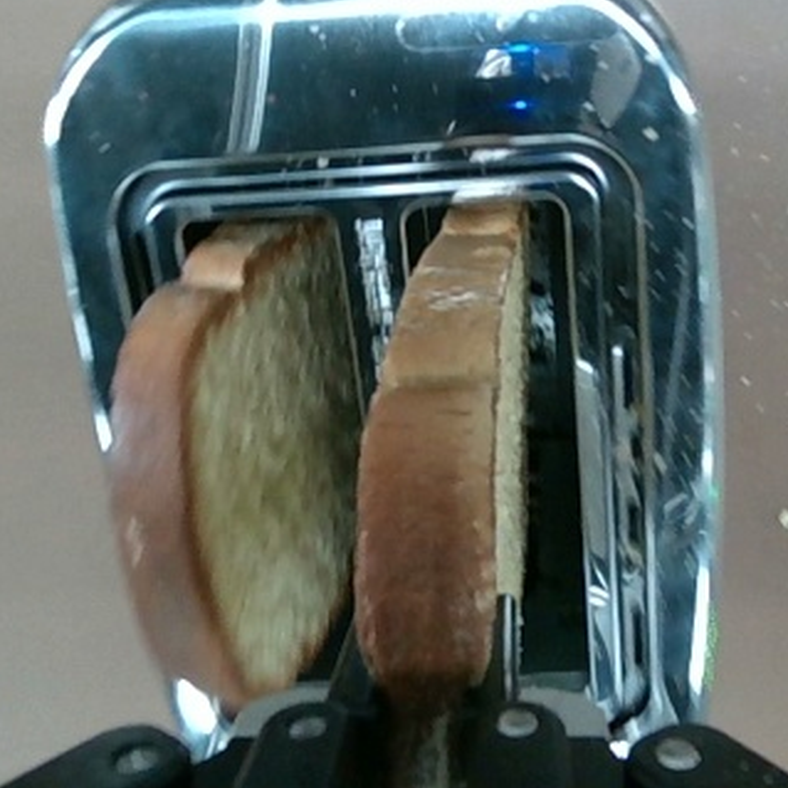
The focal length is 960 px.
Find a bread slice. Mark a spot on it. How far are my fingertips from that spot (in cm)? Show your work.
Where the fingertips would meet: at (434, 649), depth ≈ 16.4 cm
Bread slice: at (235, 411), depth ≈ 20.2 cm
Forward = object depth − fingertip depth = 20.2 − 16.4 = 3.8 cm
Right of the fingertips ≈ -4.4 cm
Down from the fingertips ≈ -3.6 cm
Distance = √(forward² + right² + down²) = √(3.8² + (-4.4)² + (-3.6)²) = 6.8 cm
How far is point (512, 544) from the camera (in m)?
0.199
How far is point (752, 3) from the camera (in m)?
0.367
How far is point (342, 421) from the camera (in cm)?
25.9
